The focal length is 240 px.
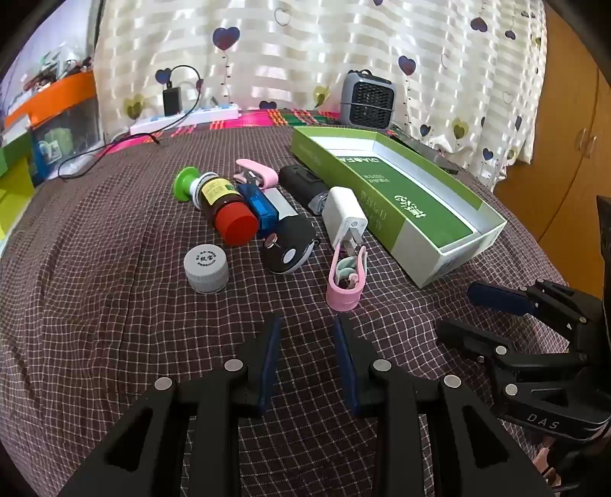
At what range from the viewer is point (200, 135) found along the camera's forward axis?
0.341 metres

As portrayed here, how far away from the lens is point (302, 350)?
0.118 meters

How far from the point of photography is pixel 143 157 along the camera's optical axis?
0.893 feet

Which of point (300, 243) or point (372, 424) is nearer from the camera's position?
point (372, 424)

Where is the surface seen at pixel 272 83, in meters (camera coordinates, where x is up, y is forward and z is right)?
(0.443, 0.465, -0.082)

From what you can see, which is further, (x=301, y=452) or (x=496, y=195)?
(x=496, y=195)

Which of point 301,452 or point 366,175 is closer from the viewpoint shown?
point 301,452

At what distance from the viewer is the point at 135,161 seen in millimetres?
263

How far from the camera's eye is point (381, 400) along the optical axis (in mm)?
63

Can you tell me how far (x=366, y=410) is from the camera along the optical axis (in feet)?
0.207

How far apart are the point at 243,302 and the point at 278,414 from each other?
6.7cm

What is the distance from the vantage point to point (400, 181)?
27.2 centimetres

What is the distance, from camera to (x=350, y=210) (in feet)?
0.523

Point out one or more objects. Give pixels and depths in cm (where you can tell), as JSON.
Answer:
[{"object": "pink clip", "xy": [345, 281]}, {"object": "white charger", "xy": [343, 213], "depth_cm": 15.7}, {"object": "red-capped bottle", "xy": [228, 213], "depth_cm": 15.0}, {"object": "grey jar", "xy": [206, 269], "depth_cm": 12.7}]

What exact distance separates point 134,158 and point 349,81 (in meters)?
0.417

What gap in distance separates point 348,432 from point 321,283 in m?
0.093

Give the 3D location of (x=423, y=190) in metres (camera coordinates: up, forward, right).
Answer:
(0.087, 0.263, 0.151)

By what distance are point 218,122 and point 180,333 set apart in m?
0.454
